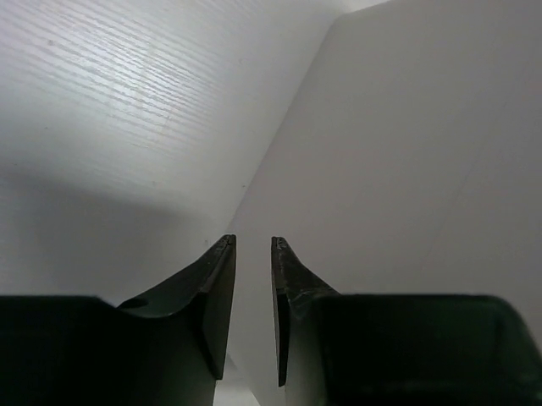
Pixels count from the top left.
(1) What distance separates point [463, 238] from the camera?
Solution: 11.0 cm.
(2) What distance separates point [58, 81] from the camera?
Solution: 18.3 cm.
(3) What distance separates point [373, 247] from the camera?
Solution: 13.7 cm.
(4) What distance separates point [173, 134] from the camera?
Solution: 22.2 cm.
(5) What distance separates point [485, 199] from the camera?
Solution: 10.8 cm.
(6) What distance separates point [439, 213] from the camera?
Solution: 11.8 cm.
